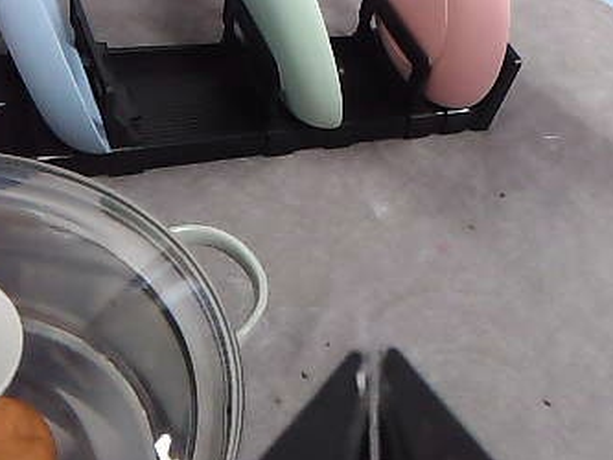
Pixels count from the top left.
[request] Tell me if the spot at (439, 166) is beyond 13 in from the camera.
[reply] yep
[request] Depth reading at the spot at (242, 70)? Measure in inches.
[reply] 27.2 in
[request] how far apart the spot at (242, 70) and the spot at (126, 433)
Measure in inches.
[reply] 13.4 in
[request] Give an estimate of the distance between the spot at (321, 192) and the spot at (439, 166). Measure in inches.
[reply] 4.5 in
